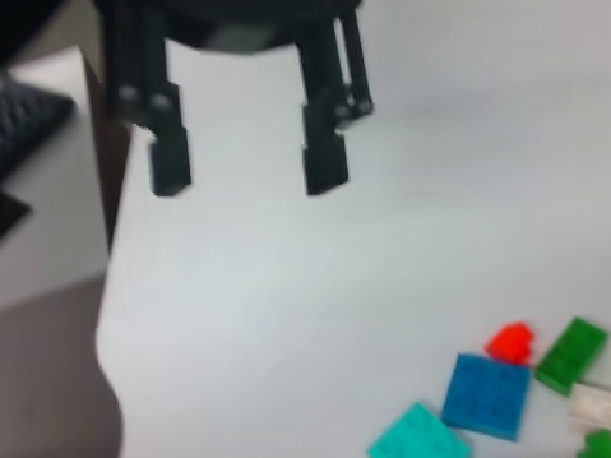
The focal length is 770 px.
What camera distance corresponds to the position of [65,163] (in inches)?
32.15

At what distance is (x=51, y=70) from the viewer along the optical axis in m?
0.92

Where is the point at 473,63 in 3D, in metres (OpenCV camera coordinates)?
(0.100, -0.098, 0.463)

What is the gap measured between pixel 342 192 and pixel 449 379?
5.12 inches

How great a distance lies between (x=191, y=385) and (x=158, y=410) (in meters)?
0.02

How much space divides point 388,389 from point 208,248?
5.38 inches

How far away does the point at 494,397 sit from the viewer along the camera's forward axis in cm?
32.1

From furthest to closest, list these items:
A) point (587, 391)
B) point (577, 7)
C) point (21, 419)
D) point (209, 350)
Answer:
point (21, 419)
point (577, 7)
point (209, 350)
point (587, 391)

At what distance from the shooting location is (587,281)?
0.35 m

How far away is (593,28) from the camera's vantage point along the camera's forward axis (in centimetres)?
45.4

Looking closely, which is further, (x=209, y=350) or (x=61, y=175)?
(x=61, y=175)

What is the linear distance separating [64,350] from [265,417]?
18.66 inches

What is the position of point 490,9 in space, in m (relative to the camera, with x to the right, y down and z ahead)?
(0.116, -0.137, 0.490)

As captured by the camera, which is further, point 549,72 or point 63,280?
point 63,280

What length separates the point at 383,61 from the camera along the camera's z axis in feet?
1.59

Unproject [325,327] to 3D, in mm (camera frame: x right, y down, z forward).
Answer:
(10, 48, 375)

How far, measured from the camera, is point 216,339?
38.6 centimetres

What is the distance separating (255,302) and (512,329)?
12.9 cm

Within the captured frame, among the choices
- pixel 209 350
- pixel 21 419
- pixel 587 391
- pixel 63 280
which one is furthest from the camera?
pixel 21 419

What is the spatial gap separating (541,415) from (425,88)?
0.706 feet

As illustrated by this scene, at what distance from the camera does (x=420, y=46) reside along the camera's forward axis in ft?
1.59

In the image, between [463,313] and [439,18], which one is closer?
[463,313]

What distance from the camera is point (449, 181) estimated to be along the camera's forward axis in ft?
1.35
